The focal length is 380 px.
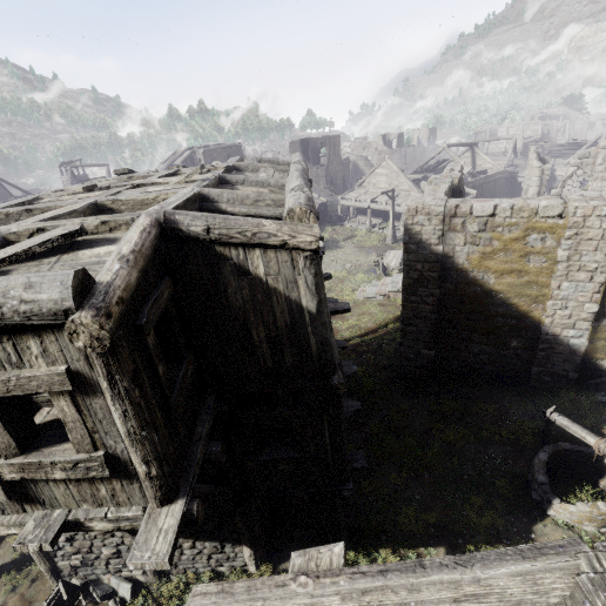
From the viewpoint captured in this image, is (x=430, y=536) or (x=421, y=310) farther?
(x=421, y=310)

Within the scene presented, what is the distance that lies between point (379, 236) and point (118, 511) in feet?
114

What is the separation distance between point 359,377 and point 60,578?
1245 centimetres

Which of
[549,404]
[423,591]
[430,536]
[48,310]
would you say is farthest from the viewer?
[549,404]

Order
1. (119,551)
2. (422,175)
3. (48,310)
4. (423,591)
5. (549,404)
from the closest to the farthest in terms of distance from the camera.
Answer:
1. (423,591)
2. (48,310)
3. (119,551)
4. (549,404)
5. (422,175)

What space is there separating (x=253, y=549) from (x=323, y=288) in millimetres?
6317

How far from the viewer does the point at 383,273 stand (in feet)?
91.3

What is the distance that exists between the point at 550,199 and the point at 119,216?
12257 mm

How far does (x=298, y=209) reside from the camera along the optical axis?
5.67m

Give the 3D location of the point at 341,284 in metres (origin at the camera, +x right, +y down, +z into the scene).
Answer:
(2.70, -1.25, 27.23)

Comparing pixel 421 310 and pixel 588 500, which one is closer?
pixel 588 500

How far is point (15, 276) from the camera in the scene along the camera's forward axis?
11.8 ft

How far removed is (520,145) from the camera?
5911 centimetres

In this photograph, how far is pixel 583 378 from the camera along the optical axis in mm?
13453

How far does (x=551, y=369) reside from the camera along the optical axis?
13.5 metres

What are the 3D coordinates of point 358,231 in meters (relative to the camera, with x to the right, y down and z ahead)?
(5.57, -7.08, 38.64)

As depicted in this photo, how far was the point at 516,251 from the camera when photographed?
12.6m

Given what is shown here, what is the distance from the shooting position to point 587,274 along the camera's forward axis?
11823 mm

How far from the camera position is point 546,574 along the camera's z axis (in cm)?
196

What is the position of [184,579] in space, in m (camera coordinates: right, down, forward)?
(-2.83, 6.63, 8.52)

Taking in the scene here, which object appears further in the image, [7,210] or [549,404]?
[549,404]

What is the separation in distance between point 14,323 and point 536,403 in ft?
48.9

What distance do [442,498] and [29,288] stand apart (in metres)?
10.7
